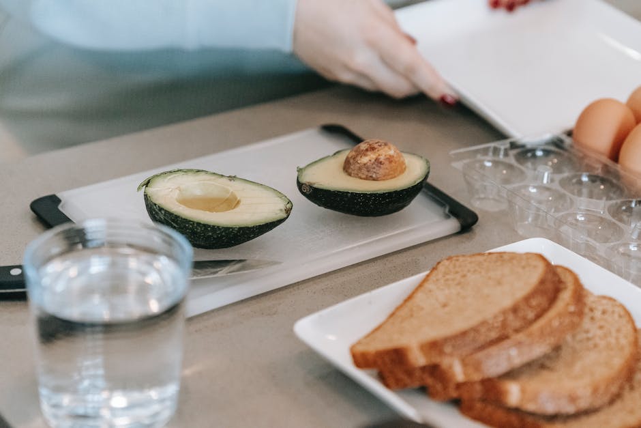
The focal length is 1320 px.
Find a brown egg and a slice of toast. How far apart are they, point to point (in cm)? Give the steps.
Brown egg: at (603, 127), depth ≈ 94.8 cm
Slice of toast: at (460, 310), depth ≈ 71.7 cm
Difference across the image ≈ 17.1 cm
Depth difference = 94.8 - 71.7 = 23.1 cm
Straight-line distance = √(difference across the image² + depth difference²) = √(17.1² + 23.1²) = 28.7 cm
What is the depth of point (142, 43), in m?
1.061
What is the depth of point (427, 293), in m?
0.746
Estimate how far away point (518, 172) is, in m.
0.948
